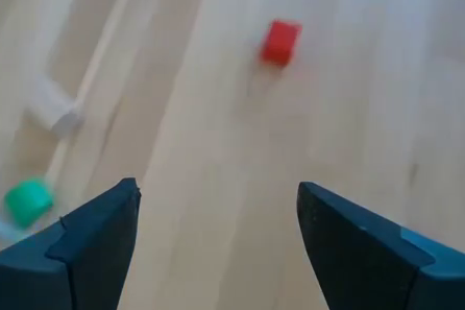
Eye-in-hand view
How close are the fingertips to the red block @ [284, 30], distance-wise? Tell me briefly.
=> About 26.9 centimetres.
How close are the fingertips to the green block @ [29, 197], distance-wise? Tell me briefly.
=> About 25.0 centimetres.
